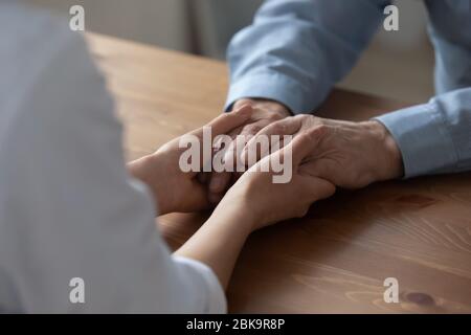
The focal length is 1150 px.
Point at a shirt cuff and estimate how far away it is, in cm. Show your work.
Pixel: (271, 91)
Edge pixels: (230, 86), (313, 97)
Span in the image = √((313 − 230)² + (97 − 86)²) = 84 px
Real span ≈ 10.5 cm
Depth = focal length × real span ÷ span in the image = 1150 × 10.5 ÷ 84 = 143.8 cm
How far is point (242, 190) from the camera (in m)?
1.195
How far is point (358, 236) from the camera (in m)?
1.207
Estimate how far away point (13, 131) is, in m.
0.886
